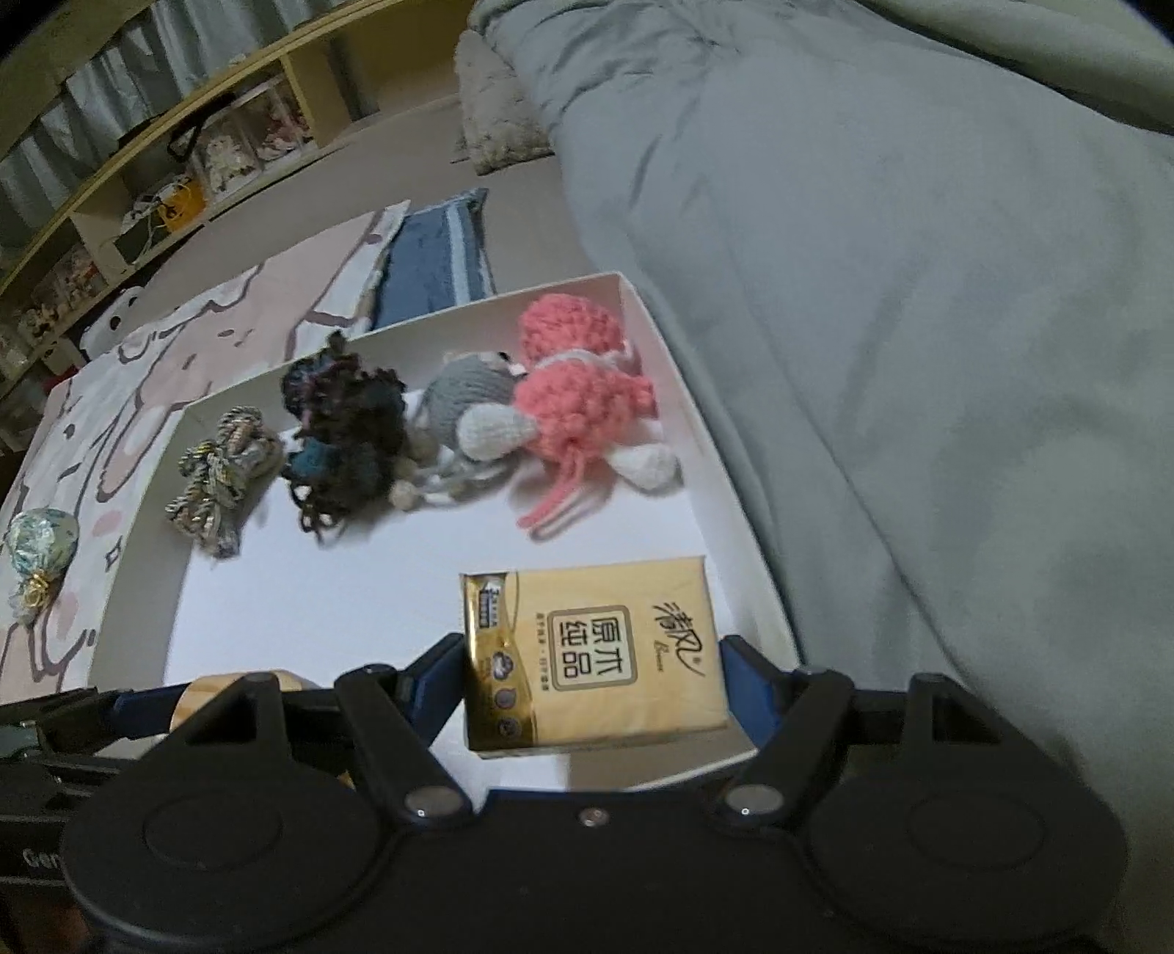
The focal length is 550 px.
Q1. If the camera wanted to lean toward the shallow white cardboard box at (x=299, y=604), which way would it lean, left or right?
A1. left

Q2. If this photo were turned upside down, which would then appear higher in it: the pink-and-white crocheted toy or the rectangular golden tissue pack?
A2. the rectangular golden tissue pack

